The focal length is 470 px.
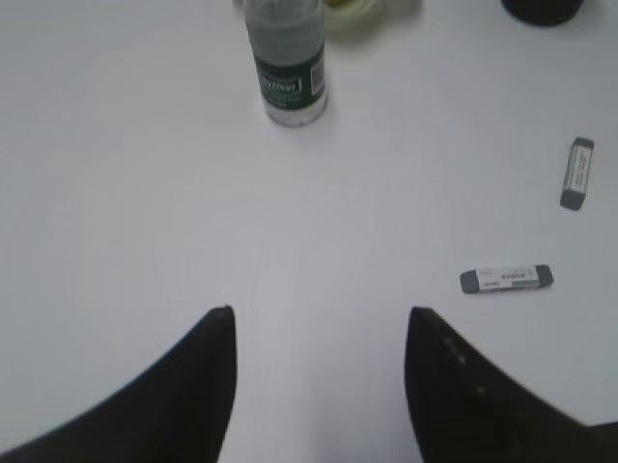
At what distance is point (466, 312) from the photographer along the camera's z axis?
35.8cm

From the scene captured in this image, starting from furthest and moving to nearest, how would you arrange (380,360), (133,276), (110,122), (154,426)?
(110,122), (133,276), (380,360), (154,426)

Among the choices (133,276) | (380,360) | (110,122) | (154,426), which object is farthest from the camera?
(110,122)

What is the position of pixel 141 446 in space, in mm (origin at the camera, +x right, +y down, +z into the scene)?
(-22, 31, 64)

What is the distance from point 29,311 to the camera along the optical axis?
37.2 cm

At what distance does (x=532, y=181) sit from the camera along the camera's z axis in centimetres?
40.3

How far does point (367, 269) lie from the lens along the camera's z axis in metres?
0.38

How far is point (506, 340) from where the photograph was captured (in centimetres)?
34.7

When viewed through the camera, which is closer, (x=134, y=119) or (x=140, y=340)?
(x=140, y=340)

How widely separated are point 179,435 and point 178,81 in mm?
436

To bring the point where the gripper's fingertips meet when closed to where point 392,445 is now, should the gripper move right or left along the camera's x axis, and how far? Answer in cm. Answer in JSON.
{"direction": "right", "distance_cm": 5.3}

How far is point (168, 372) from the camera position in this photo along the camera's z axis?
0.09 metres

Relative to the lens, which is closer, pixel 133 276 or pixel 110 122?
pixel 133 276

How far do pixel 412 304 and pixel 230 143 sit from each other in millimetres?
213

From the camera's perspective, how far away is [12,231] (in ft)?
1.32

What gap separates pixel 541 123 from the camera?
42.7cm

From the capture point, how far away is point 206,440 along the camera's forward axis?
0.310ft

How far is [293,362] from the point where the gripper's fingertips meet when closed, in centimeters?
23.8

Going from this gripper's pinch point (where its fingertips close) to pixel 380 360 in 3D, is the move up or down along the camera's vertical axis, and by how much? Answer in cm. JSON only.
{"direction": "down", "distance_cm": 7.0}

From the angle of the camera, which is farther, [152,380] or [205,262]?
[205,262]

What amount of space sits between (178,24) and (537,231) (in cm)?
39.9

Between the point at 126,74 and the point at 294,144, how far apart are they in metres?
0.19

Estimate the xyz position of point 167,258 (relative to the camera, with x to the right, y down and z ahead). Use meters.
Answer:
(-0.115, 0.036, 0.386)

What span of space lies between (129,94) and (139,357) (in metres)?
0.25

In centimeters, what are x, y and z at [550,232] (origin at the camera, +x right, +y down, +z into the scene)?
(19.3, 1.5, 38.2)

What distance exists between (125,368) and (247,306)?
9.8 cm

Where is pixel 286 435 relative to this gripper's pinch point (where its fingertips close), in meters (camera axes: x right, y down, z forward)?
(-0.018, 0.115, 0.205)
